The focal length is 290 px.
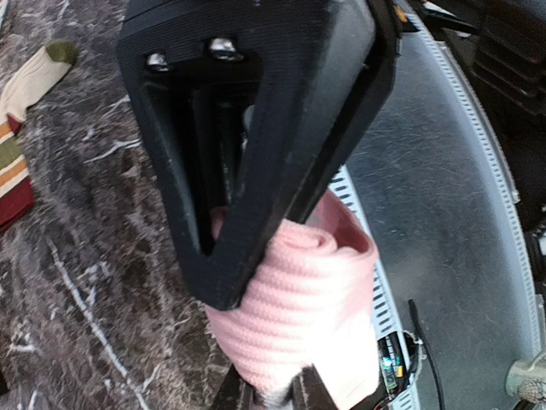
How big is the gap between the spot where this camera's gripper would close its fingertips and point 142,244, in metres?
0.239

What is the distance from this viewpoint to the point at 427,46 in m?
0.489

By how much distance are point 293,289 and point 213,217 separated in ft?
0.094

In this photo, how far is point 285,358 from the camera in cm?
6.8

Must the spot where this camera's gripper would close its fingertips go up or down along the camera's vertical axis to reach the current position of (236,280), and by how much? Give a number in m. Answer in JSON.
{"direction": "up", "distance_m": 0.036}

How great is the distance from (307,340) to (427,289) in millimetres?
357

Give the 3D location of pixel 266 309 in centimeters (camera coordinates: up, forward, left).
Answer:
(-2.5, 6.8, 0.0)

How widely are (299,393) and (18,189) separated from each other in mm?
368

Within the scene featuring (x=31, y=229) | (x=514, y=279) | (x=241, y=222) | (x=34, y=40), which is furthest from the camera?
(x=514, y=279)

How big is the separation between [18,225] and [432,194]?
1.820 ft

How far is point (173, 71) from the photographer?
6.3cm

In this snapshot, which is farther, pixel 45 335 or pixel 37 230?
pixel 37 230

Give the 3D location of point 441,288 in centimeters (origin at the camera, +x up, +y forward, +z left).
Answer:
(-11.6, 35.2, -24.7)

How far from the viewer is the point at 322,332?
7.1 centimetres

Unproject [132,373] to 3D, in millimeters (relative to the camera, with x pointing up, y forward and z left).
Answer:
(-57, 82, 46)

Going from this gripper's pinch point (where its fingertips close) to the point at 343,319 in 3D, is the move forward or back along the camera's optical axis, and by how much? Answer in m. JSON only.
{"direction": "back", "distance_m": 0.017}

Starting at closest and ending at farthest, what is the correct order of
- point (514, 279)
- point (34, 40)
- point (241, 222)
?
point (241, 222) → point (34, 40) → point (514, 279)

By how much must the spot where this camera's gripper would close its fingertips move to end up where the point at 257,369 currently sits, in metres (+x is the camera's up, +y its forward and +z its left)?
(0.011, -0.024, 0.005)

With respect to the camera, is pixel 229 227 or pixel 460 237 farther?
pixel 460 237

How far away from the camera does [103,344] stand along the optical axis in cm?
25.4

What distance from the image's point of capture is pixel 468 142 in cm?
43.9

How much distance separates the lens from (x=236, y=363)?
72 mm

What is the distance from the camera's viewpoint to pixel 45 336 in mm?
238

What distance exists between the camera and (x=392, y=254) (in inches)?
13.64

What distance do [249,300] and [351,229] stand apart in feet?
0.122

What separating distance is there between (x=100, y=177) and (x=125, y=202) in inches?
1.80

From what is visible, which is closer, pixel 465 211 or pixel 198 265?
pixel 198 265
